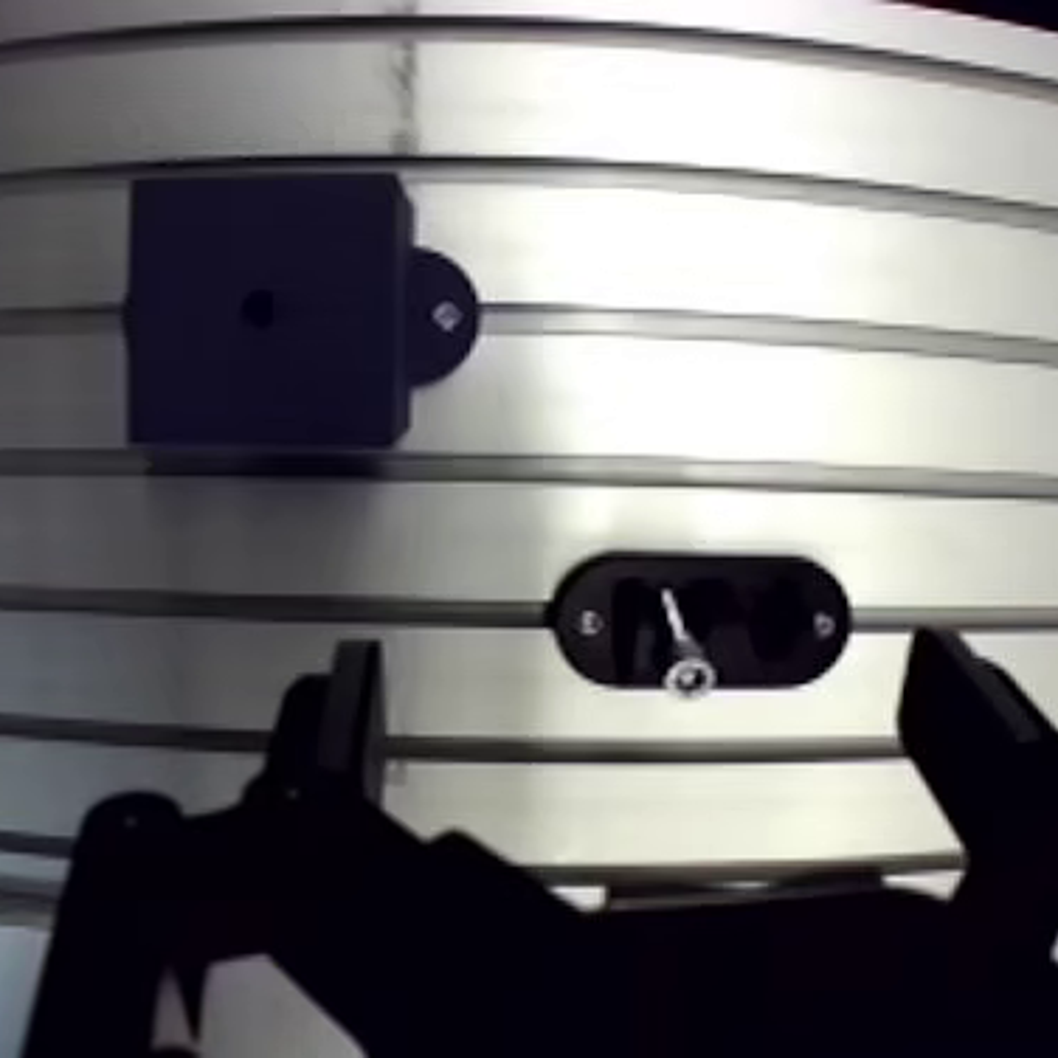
Is the block at x=263, y=308 farther from the camera than the table at x=823, y=201, or is it the other way around?
The table.
Please estimate the real-world length of the holder at x=783, y=620, taking its longest visible dimension. A rough figure will do.
Around 105 mm.
Measure the straight-line distance from the holder at x=783, y=620 to the block at x=263, y=308. A rough figure will do.
Around 192 mm.
